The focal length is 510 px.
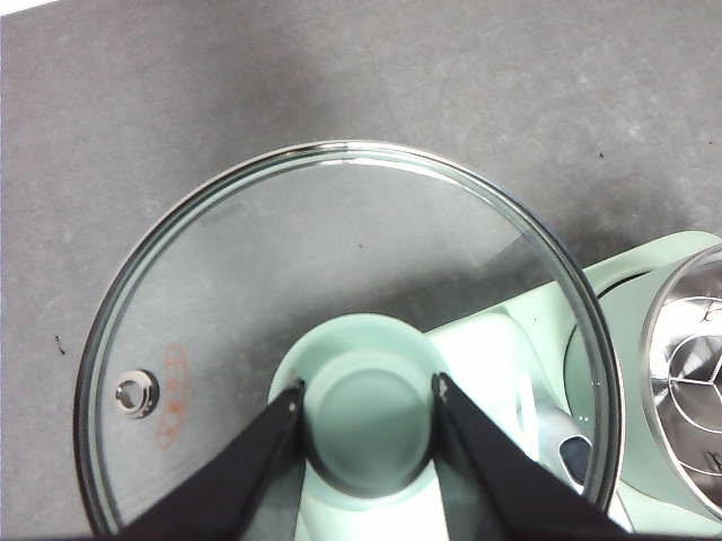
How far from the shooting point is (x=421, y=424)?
0.341ft

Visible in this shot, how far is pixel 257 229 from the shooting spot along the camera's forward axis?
0.400 m

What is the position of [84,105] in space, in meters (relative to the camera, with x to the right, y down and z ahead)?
(-0.228, -0.133, 0.412)

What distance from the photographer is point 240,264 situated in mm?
393

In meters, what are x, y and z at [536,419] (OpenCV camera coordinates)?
(0.095, 0.085, 0.292)

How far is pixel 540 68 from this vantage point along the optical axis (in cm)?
45.4

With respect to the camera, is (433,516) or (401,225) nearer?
(433,516)

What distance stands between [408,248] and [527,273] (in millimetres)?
98

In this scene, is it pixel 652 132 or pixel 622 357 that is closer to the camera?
pixel 622 357

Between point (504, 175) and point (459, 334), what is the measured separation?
0.584 feet

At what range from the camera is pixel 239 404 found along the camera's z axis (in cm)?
37.8

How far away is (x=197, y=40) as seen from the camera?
432 millimetres

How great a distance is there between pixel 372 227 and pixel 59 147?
0.254 meters

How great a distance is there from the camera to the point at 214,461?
8.5 centimetres

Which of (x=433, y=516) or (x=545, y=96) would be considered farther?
(x=545, y=96)

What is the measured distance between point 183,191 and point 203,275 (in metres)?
0.073

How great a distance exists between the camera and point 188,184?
1.335 feet

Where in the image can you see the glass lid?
(282,271)
